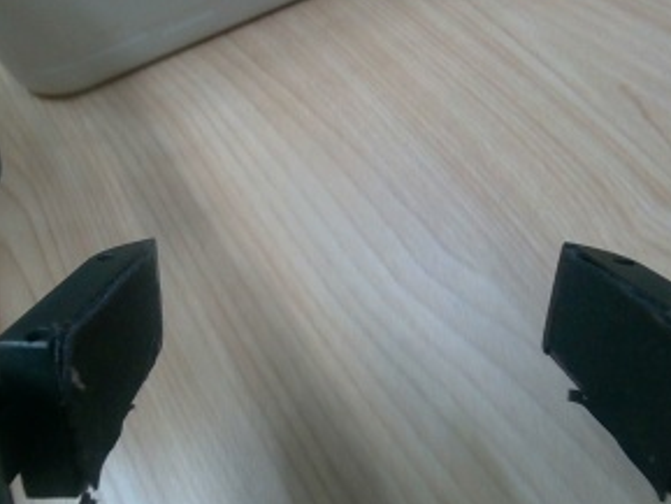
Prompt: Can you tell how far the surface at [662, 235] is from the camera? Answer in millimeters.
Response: About 159 mm

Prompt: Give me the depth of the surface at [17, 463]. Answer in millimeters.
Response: About 61 mm

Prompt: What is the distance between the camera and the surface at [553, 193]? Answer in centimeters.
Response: About 17.0 cm

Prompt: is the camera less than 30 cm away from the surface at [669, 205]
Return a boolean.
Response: True

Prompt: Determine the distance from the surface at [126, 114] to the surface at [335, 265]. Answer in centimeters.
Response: About 11.5 cm

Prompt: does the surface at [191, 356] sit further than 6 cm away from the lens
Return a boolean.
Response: True

